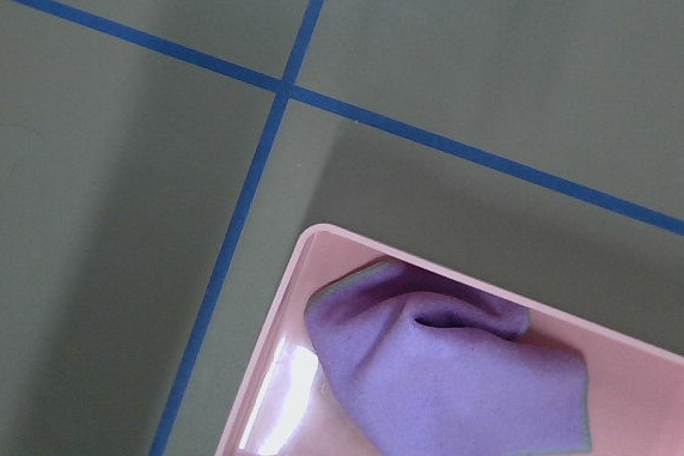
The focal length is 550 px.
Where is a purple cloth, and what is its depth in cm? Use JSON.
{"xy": [425, 365], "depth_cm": 33.4}
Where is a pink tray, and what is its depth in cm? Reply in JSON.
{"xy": [286, 413], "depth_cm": 39.8}
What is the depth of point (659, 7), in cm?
39.3
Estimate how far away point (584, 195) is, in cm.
39.4
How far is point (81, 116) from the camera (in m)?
0.403
